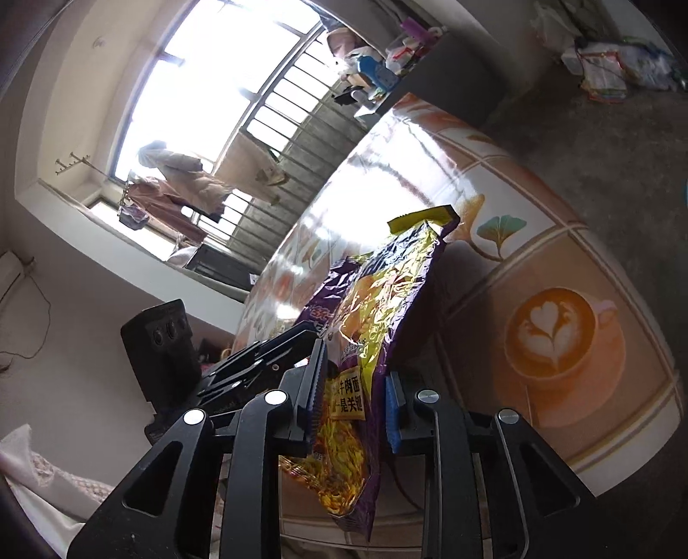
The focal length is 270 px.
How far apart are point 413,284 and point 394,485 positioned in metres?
0.114

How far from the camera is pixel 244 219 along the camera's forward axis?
2.439 meters

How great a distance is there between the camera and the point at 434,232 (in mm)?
134

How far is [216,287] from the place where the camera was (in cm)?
157.5

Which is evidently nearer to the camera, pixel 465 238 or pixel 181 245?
pixel 465 238

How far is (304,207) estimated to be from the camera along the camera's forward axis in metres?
2.476

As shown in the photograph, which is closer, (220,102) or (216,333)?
(216,333)

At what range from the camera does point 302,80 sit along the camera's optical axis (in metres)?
1.716

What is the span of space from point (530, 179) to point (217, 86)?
8.891 ft

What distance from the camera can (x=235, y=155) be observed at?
196.1cm

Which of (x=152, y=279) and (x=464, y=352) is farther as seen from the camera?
(x=152, y=279)

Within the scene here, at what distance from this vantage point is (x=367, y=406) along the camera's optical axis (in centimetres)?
9.7

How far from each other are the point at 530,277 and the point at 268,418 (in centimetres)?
13.0

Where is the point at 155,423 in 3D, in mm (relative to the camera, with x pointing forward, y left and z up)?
(135, 150, -106)

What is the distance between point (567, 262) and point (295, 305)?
1.078ft

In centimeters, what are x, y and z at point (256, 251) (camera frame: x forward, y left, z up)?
(268.4, 105.3, 33.6)

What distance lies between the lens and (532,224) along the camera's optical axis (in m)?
0.121
